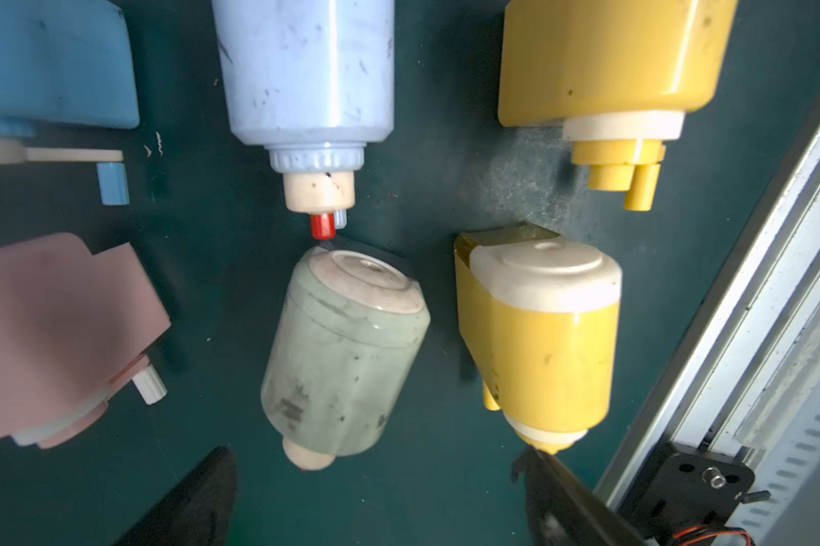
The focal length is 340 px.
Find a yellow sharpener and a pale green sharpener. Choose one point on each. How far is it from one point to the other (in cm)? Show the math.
Yellow sharpener: pixel (542, 349), depth ≈ 12.2 cm
Pale green sharpener: pixel (346, 349), depth ≈ 11.3 cm
Offset in the image plane ≈ 6.9 cm
Depth offset = 12.2 − 11.3 = 0.9 cm
Distance = √(offset in the image plane² + depth offset²) = √(6.9² + 0.9²) = 7.0 cm
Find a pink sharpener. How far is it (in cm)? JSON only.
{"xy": [20, 337], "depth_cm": 12.5}
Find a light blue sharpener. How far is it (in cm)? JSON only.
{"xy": [309, 57], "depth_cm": 9.2}
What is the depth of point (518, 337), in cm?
12.6
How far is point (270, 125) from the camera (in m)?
0.098
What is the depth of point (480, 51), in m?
0.170
